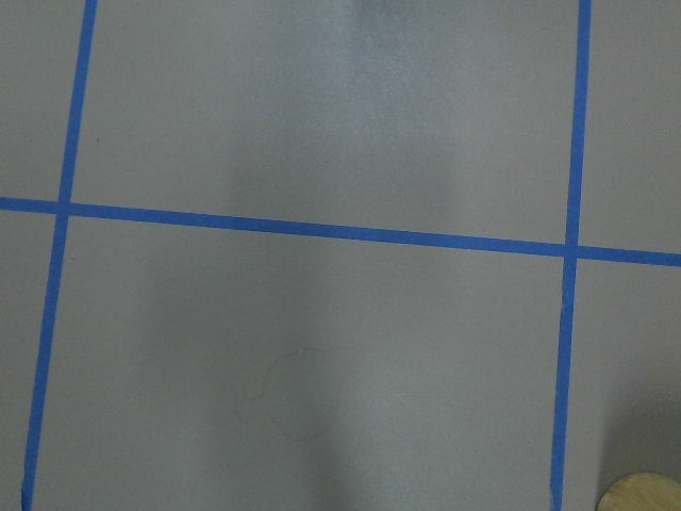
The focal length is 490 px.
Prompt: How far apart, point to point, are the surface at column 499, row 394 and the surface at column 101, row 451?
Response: The straight-line distance between the surface at column 499, row 394 and the surface at column 101, row 451 is 308 mm.

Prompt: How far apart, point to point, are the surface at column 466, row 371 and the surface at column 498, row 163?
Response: The straight-line distance between the surface at column 466, row 371 and the surface at column 498, row 163 is 164 mm.

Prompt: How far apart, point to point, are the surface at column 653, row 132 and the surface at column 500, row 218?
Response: The straight-line distance between the surface at column 653, row 132 and the surface at column 500, row 218 is 140 mm.

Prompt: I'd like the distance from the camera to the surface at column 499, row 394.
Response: The depth at the surface at column 499, row 394 is 376 mm.

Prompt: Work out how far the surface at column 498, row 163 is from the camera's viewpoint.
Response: The depth at the surface at column 498, row 163 is 387 mm.

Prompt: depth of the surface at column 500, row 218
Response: The depth of the surface at column 500, row 218 is 384 mm.

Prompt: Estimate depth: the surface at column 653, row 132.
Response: Measured from the camera, the surface at column 653, row 132 is 387 mm away.

